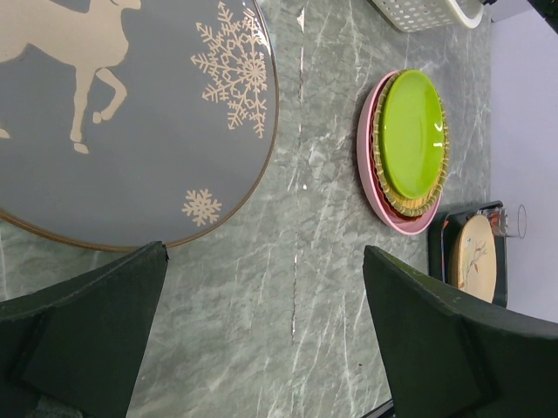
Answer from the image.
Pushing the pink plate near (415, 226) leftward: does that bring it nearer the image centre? Yes.
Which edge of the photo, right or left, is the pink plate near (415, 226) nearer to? Right.
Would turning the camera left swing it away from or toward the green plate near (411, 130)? Away from.
